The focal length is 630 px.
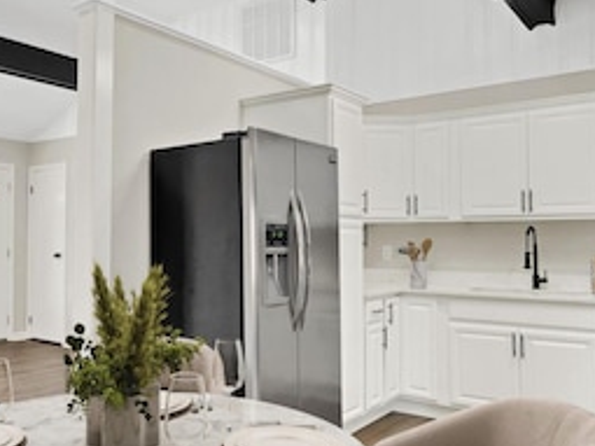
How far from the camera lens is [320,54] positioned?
471 cm

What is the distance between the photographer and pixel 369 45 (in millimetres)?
5178

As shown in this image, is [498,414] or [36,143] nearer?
[498,414]

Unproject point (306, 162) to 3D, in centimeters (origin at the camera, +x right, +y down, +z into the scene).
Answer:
(2, -32, 345)

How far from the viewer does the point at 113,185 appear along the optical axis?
2.97m

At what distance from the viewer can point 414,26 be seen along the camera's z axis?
5.03 m

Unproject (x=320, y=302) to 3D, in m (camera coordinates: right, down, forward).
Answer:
(0.10, 0.44, 3.53)

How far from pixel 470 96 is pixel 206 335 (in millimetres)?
2843

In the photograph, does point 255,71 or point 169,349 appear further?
point 255,71

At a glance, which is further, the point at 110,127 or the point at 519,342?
the point at 519,342

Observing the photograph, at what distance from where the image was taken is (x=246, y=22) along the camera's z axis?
488cm

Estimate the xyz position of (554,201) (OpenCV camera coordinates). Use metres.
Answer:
(1.63, -0.12, 4.51)

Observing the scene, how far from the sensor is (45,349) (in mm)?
6999

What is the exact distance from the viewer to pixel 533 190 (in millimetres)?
4571

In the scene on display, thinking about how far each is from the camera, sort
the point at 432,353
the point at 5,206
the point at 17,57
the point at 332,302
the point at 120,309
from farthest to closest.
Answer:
1. the point at 5,206
2. the point at 17,57
3. the point at 432,353
4. the point at 332,302
5. the point at 120,309

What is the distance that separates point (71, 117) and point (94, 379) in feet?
21.5

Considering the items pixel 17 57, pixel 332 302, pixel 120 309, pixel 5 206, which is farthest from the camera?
pixel 5 206

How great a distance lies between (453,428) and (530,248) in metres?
3.29

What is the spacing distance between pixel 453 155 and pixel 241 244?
7.60 ft

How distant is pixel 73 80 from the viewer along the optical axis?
6.38 m

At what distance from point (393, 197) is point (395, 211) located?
107 millimetres

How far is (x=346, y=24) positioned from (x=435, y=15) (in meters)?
0.64

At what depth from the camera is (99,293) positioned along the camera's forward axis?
4.32 feet
